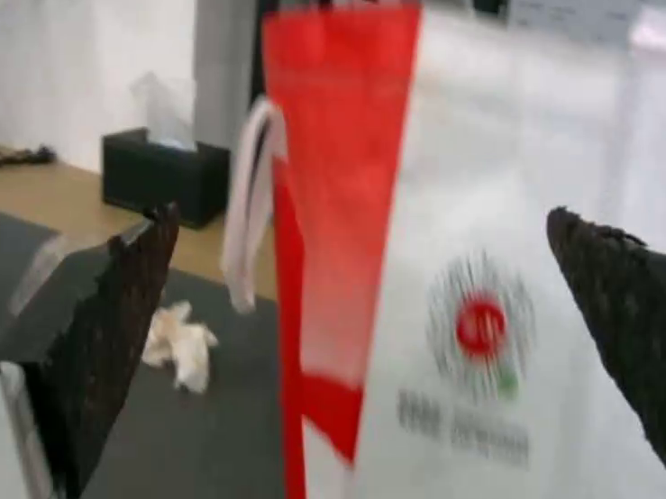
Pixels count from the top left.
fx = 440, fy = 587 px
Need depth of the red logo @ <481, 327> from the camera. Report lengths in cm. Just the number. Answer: 19.2
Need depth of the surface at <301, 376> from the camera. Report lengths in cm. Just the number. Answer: 24.0
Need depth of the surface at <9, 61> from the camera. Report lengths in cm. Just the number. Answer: 93.2
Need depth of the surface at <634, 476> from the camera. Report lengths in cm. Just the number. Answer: 18.9
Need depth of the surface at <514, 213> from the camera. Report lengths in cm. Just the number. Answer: 18.6
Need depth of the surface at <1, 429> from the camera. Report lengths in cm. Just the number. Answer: 6.2
